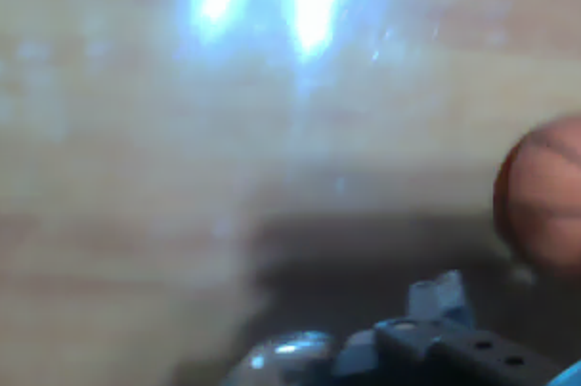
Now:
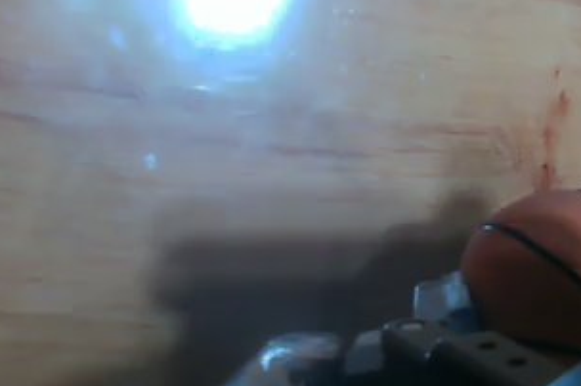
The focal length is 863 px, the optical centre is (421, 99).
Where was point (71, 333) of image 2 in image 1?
out of view
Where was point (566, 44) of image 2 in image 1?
out of view
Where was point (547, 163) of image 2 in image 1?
out of view
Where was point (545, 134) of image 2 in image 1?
out of view
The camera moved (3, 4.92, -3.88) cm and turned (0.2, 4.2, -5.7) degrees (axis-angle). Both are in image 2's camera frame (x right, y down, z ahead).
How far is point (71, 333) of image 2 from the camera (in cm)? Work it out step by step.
Same point in image 1: out of view, so can't triangulate
Depth ≈ 35.3 cm
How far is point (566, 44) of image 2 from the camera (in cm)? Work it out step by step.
Same point in image 1: out of view, so can't triangulate
Depth ≈ 39.9 cm
